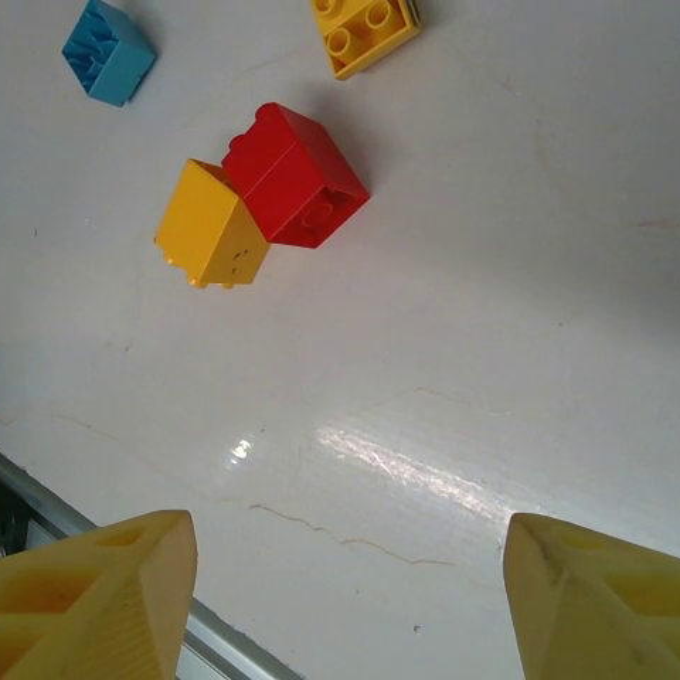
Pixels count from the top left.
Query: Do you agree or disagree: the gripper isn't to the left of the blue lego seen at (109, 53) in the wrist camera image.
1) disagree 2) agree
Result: 2
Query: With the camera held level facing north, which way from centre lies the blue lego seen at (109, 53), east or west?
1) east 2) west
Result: 2
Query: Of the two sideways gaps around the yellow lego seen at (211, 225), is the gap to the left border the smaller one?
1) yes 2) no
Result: 1
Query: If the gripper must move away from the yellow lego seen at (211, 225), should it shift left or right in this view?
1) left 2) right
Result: 2
